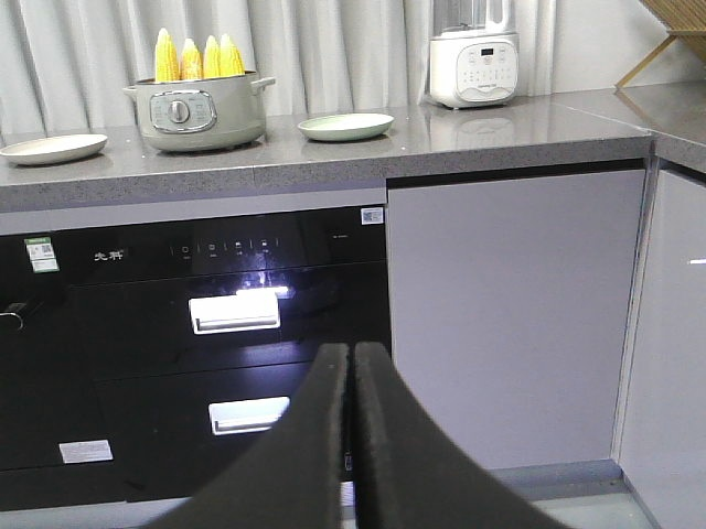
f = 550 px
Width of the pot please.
0.123 metres

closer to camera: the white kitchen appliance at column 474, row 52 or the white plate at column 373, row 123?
The white plate

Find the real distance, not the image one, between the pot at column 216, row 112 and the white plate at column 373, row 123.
0.293 metres

